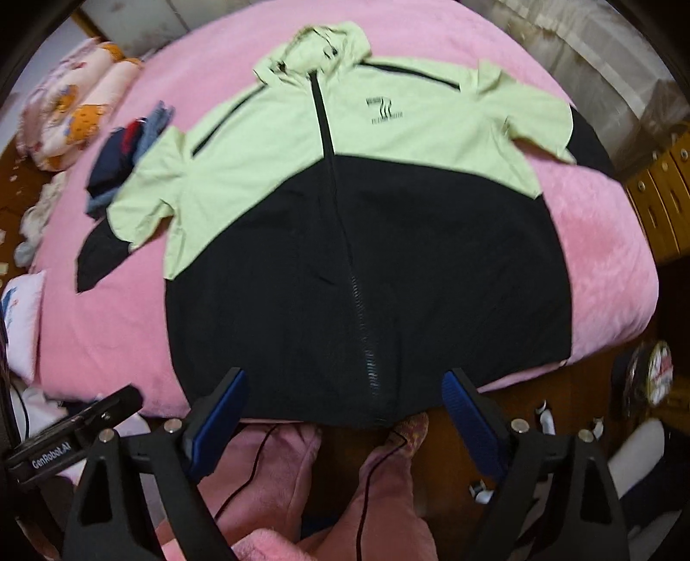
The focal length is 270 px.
Find the depth of the surface at (207, 310). Measure in inches. Roughly is fine. Digits only. 12
The surface at (207, 310) and the surface at (391, 402): distance, in inches? Roughly is fine. Digits only. 10
From the camera, how far is the surface at (367, 234), in inches? Roughly is fine. Digits only. 11
How far are the surface at (277, 294) and the surface at (161, 250) from each other, in inches? Roughly is fine. Digits only. 10
What's the z-distance of the surface at (391, 402) from the camera, in inches? Roughly is fine. Digits only. 10
Camera-to-surface at (226, 146) range, in inches? Roughly is fine. Digits only. 14
Which one is deeper in the image, the surface at (271, 265) or the surface at (161, 250)? surface at (161, 250)
